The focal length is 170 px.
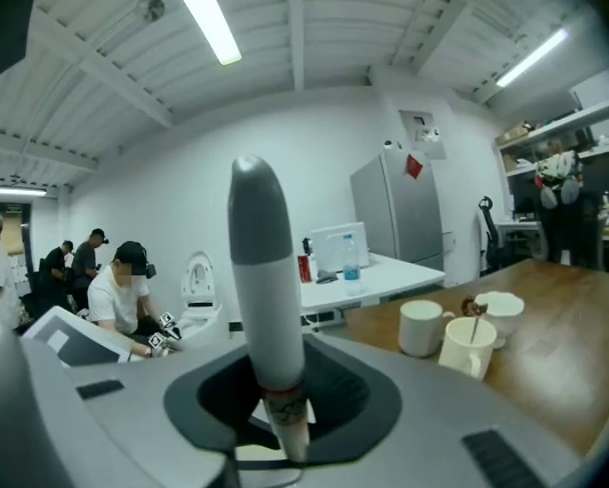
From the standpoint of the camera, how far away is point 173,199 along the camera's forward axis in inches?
65.13

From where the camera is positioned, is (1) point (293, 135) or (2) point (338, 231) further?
(1) point (293, 135)

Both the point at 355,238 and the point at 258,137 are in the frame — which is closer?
the point at 355,238

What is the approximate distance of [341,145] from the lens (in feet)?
5.464

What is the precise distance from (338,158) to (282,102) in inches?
37.25

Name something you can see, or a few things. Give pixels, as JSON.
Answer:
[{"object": "grey handle", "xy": [261, 297]}, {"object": "ceiling tube light", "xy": [205, 15]}]

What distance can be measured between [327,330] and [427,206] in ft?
4.676

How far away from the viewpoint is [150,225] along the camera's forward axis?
1.657 metres

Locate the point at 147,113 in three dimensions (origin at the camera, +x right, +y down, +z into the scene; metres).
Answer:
(-1.743, -1.526, 1.215)

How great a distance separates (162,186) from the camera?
1641 millimetres

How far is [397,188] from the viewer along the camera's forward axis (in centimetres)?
113.9

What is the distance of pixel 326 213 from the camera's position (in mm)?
1698

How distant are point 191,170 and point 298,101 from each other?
147.6cm

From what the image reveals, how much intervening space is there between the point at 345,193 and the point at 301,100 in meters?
1.224

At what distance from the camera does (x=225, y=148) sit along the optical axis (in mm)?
1647

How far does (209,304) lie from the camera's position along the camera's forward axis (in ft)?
4.556

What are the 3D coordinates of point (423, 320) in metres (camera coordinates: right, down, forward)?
(0.218, 0.137, 0.270)
